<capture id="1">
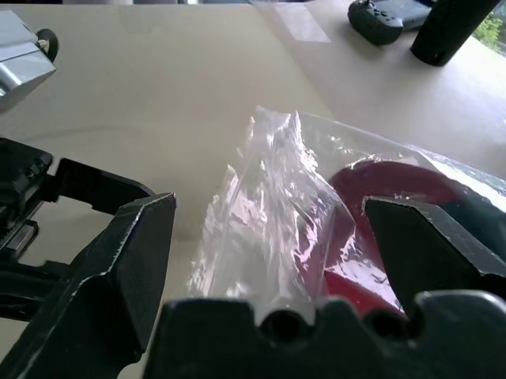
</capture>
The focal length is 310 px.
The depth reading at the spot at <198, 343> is 1.9 inches.
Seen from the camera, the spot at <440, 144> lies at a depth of 13.3 inches.
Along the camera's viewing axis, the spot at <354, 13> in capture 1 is 18.7 inches out.
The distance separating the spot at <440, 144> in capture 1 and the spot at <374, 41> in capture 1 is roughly 8.3 inches.
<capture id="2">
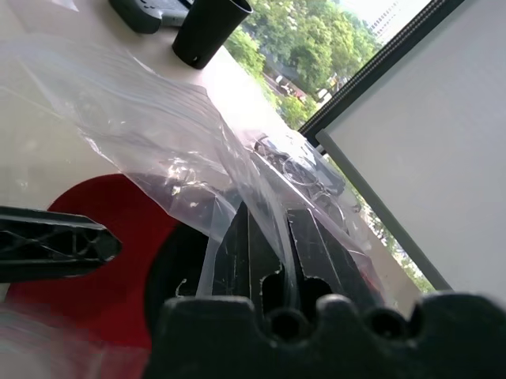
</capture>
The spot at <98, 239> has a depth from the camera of 4.5 inches.
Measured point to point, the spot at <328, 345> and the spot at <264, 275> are 0.7 inches apart.
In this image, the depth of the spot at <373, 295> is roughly 2.8 inches.
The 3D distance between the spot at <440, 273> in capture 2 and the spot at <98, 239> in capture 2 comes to 27.8 inches.
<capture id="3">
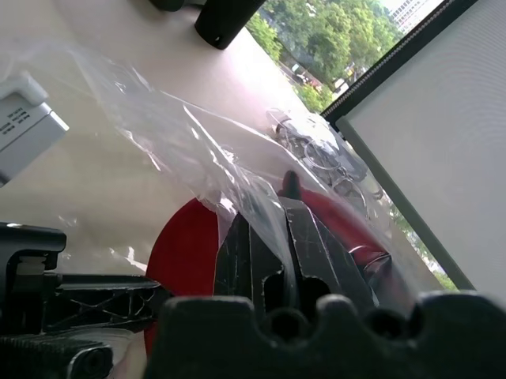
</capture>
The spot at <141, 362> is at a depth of 6.0 inches.
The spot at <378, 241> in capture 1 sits 3.8 inches from the camera.
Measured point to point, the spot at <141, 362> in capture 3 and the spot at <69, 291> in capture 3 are 2.2 inches apart.
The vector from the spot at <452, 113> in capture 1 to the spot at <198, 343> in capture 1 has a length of 17.1 inches.
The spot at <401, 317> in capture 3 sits 2.2 inches from the camera.
